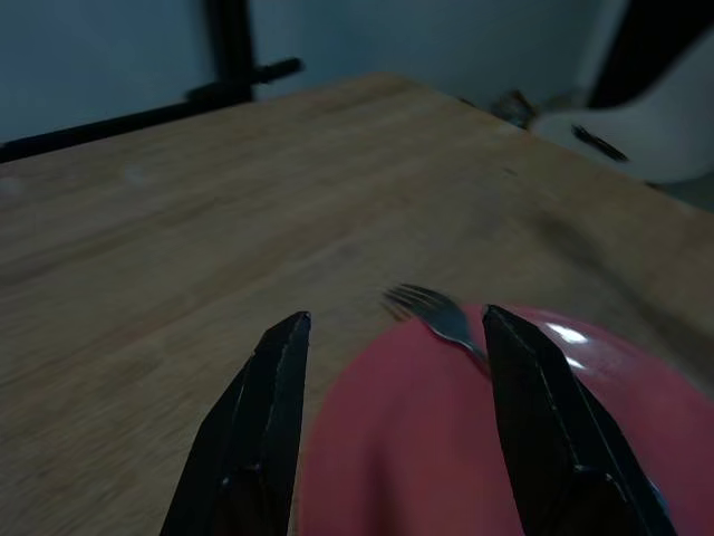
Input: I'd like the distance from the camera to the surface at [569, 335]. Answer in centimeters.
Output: 25.3
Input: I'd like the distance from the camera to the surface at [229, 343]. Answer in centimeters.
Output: 25.5
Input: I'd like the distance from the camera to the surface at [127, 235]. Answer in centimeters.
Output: 32.1
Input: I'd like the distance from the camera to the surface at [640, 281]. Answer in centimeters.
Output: 31.5
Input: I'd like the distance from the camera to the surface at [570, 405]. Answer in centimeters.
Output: 7.3
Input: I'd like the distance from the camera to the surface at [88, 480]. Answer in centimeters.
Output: 19.7
